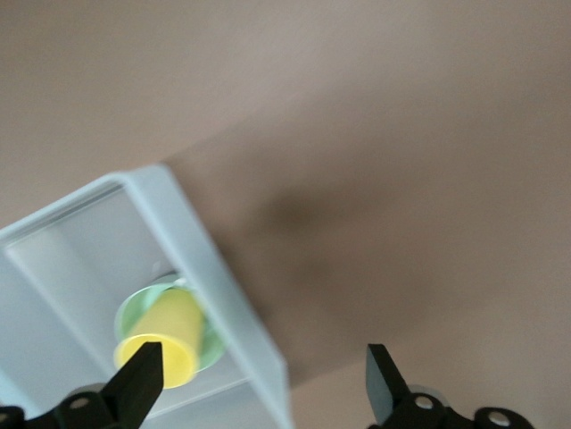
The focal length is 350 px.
> Tell me how much farther the gripper must advance to line up with the pale yellow cup.
[A] 0.304m
[B] 0.145m
[C] 0.210m
[B] 0.145m
> sideways move needed to align with the pale yellow cup?
[A] left 0.094m
[B] right 0.094m
[A] left 0.094m
